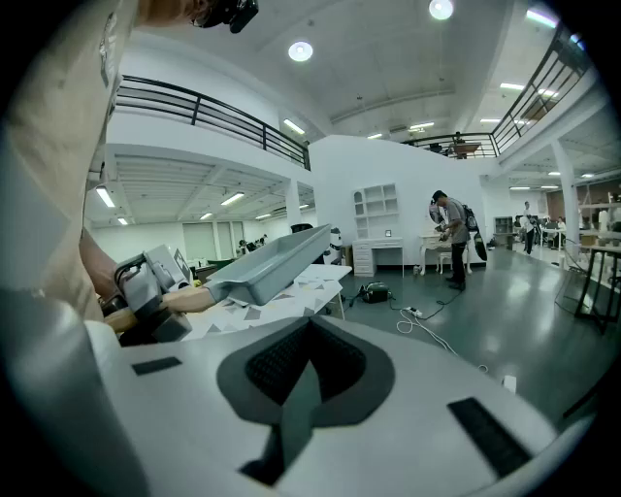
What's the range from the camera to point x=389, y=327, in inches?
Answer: About 51.8 in from the camera.
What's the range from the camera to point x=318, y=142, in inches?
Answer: About 144.5 in from the camera.
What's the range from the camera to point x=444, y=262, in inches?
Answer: About 104.7 in from the camera.
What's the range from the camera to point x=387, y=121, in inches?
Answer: About 190.8 in from the camera.
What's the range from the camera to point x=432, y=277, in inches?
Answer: About 91.4 in from the camera.
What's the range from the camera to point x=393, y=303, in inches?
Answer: About 69.4 in from the camera.
